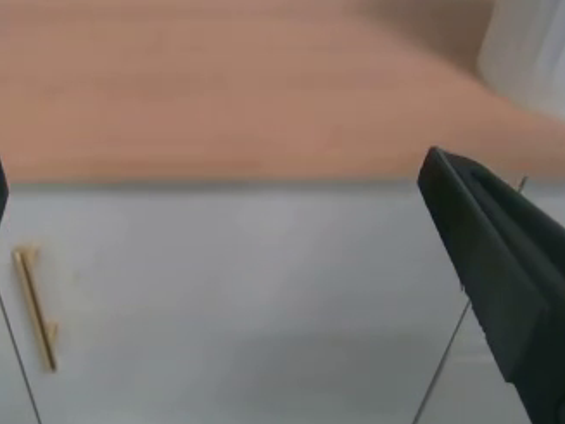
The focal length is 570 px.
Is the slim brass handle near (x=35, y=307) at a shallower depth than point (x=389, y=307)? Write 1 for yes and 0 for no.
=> 1
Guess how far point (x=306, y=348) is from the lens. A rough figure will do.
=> around 53 cm
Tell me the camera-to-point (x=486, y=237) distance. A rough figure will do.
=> around 11 cm
